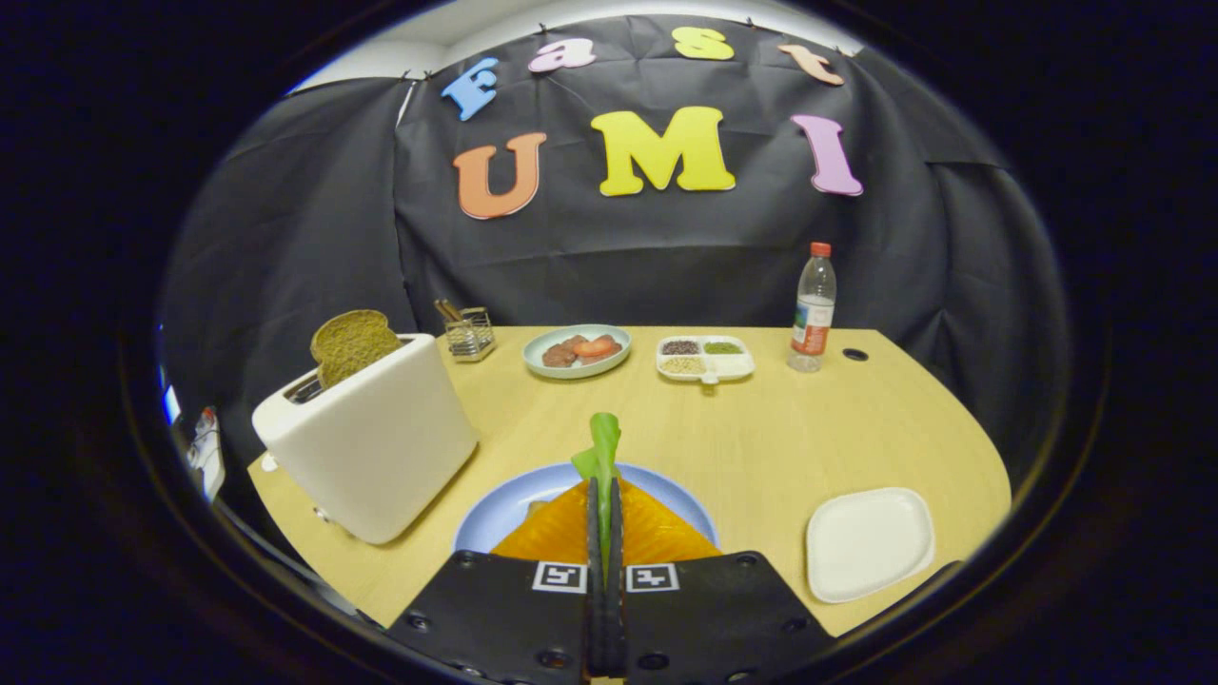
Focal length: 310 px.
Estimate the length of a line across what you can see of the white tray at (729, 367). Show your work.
True span ≈ 17.1 cm
Edges: (656, 359), (753, 359)
Span in pixels = 753 - 656 = 97 px
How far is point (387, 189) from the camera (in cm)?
68.5
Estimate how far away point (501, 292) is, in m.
0.881
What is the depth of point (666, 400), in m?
0.429
